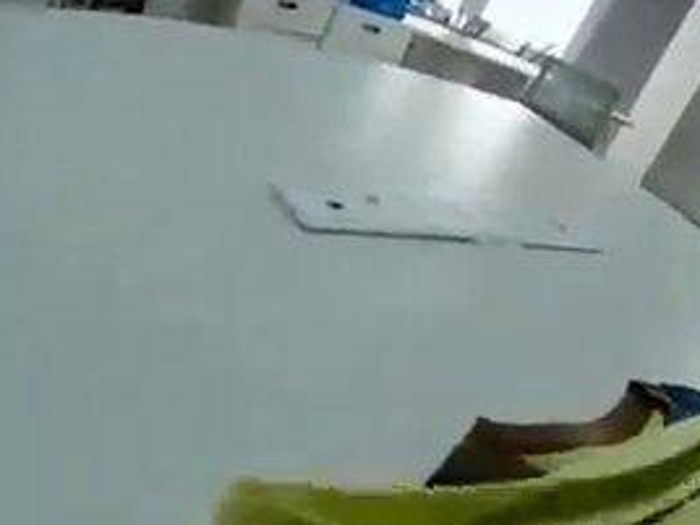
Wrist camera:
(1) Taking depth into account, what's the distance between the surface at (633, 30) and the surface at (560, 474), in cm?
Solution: Best guess: 464.9 centimeters.
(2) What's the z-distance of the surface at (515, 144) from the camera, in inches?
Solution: The camera is 28.2 inches from the surface at (515, 144).
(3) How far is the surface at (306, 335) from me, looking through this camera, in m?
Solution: 0.223 meters.
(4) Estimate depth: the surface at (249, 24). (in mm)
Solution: 2022 millimeters.
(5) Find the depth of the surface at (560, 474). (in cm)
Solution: 17.0 centimeters, roughly.
